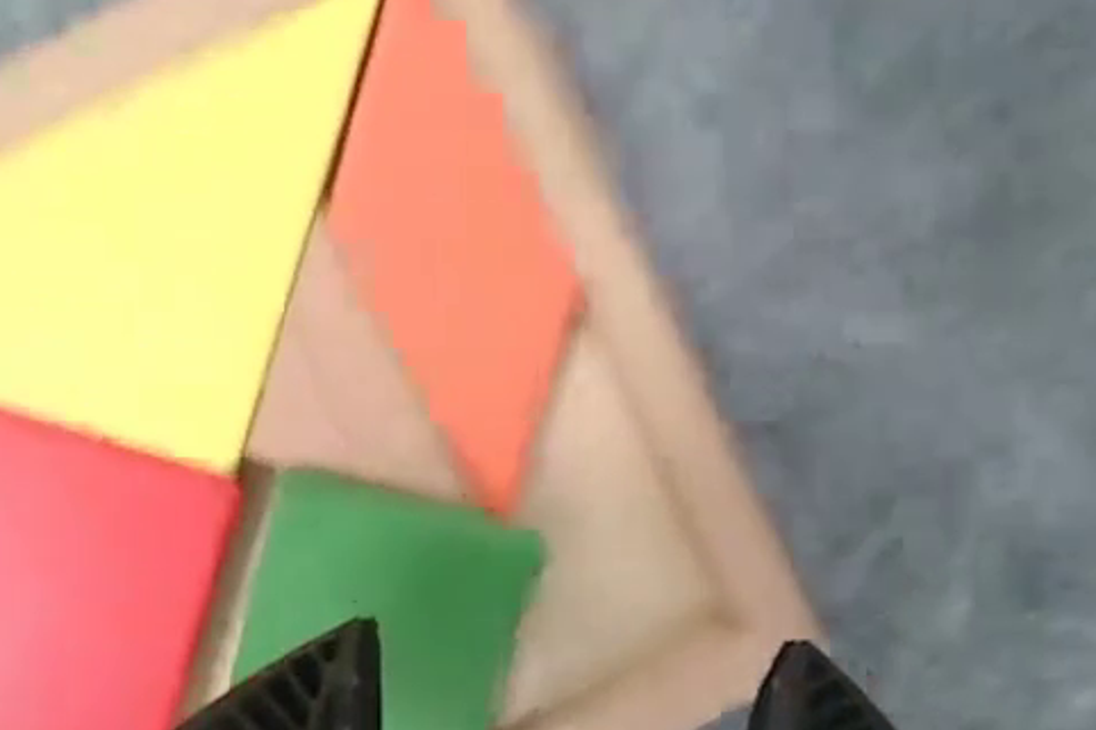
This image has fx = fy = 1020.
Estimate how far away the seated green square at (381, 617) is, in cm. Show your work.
Real span ≈ 3.9 cm
Edges: (247, 574), (509, 658)
Span in pixels = √((509 - 247)² + (658 - 574)²) = 275 px
Depth = focal length × real span / span in pixels = 1020 × 3.9 / 275 = 14.5 cm
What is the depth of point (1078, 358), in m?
0.15
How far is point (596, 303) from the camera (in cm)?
14.5
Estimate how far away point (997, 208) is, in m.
0.15
